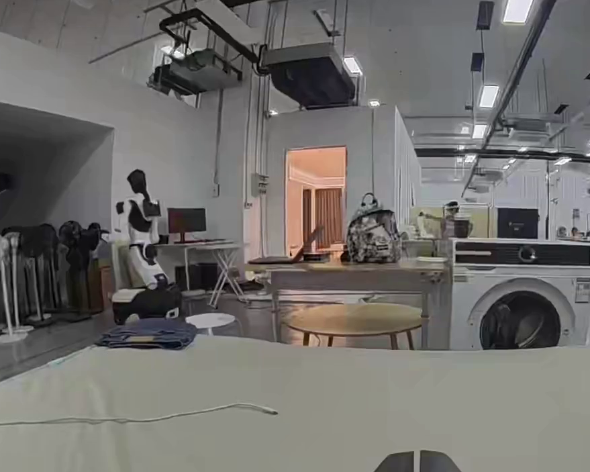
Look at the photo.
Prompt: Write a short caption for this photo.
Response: Robotics workspace with household furnishings

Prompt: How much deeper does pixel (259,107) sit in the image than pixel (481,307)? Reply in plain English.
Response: 5.41 m.

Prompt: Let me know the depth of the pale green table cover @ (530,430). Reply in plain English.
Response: I'd estimate 0.46 m.

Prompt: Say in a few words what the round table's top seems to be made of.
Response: Light-coloured wood

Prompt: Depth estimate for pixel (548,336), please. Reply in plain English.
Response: It's about 1.30 m away.

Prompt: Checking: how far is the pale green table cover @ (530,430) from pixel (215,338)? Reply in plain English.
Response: Roughly 0.90 m.

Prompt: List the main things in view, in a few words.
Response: Folded blue cloth, white cord, backpack, tables, washing machine, humanoid robot, monitor, fans

